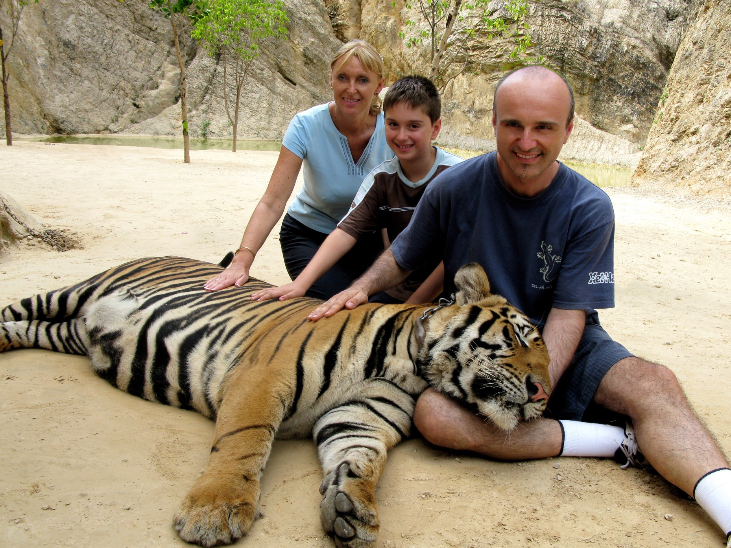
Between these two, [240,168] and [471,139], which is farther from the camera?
[471,139]

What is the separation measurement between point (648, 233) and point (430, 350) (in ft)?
21.4

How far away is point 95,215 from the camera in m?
6.47

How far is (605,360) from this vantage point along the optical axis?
2.18 m

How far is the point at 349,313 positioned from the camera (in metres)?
2.40

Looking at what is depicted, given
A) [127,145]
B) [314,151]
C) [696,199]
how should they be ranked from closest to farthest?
[314,151] < [696,199] < [127,145]

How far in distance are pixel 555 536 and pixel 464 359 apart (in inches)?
27.0

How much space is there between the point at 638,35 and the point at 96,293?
2433 centimetres

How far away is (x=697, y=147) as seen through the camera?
10.4 meters

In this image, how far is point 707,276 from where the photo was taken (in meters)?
5.41

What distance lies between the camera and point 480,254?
2436 millimetres

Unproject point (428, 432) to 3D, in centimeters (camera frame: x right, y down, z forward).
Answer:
(25, 62, 209)

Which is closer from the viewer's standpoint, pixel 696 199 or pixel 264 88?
pixel 696 199

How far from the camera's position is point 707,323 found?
3.96 metres

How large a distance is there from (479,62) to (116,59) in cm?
1504

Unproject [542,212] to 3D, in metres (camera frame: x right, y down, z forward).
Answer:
(0.77, -0.27, 2.32)

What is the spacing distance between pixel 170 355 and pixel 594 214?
6.53 feet

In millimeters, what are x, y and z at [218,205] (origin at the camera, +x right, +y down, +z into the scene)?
(-2142, -1008, 7873)

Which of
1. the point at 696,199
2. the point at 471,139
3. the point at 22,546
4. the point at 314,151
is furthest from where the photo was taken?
the point at 471,139

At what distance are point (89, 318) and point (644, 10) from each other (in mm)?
24996

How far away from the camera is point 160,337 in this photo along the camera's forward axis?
257cm

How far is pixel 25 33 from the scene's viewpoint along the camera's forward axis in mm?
19654

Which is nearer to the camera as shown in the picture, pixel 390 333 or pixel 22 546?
pixel 22 546
